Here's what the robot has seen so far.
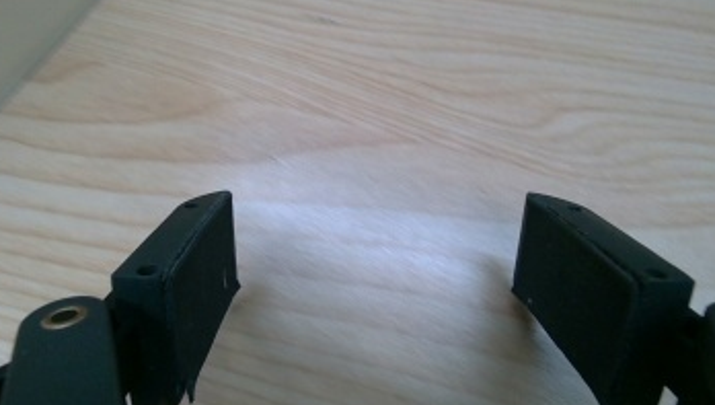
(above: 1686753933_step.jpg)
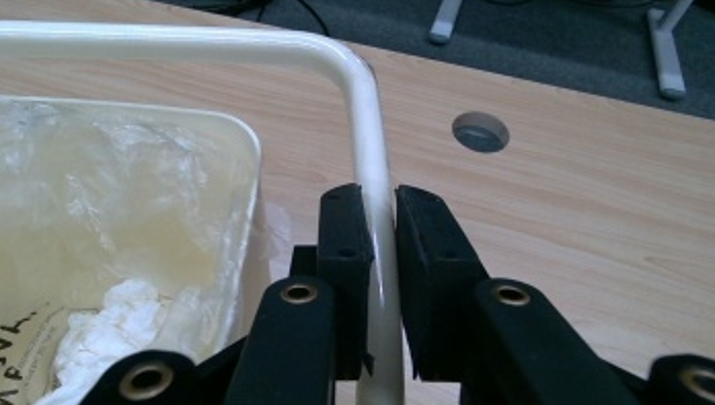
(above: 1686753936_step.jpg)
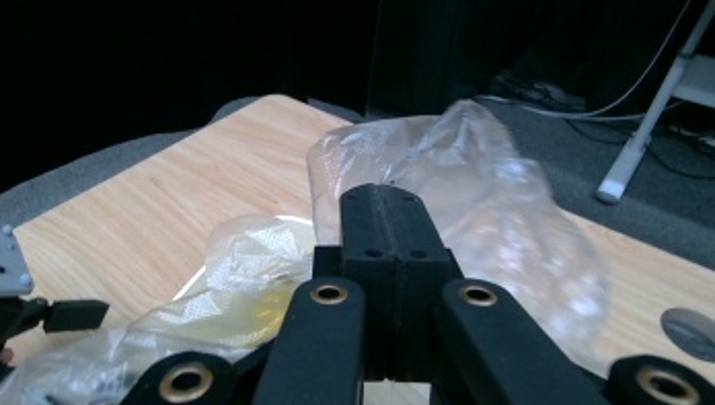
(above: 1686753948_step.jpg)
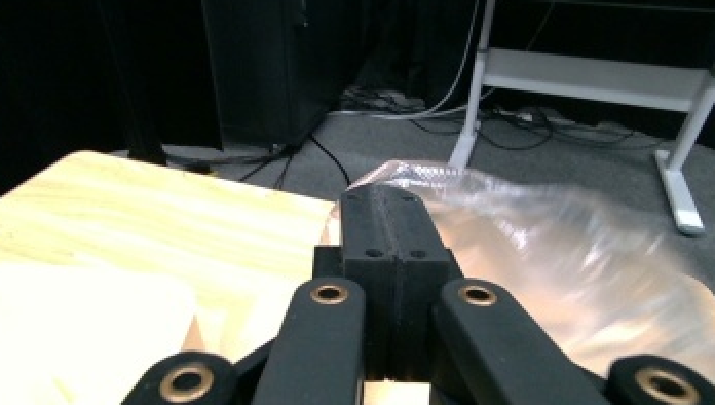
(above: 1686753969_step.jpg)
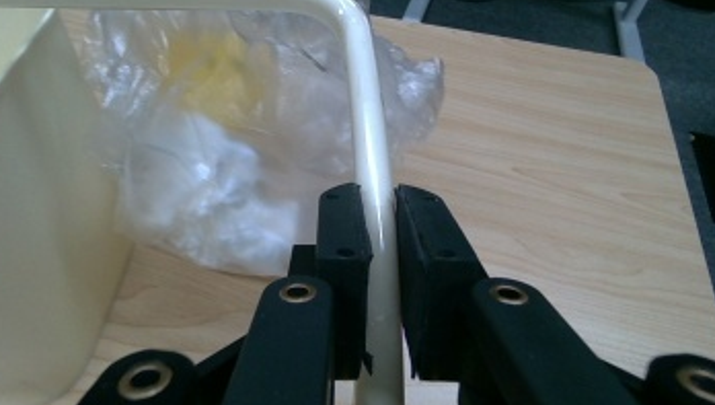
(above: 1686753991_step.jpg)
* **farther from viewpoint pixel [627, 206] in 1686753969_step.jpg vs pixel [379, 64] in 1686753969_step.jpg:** Pixel [379, 64] in 1686753969_step.jpg
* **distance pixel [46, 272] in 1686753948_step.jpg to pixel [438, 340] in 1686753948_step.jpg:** 42.8 cm
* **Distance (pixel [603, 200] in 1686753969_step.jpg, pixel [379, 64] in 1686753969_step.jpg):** 116.0 cm
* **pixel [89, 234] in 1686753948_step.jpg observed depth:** 42.1 cm
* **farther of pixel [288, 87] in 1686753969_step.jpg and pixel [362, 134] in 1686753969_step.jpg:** Pixel [362, 134] in 1686753969_step.jpg
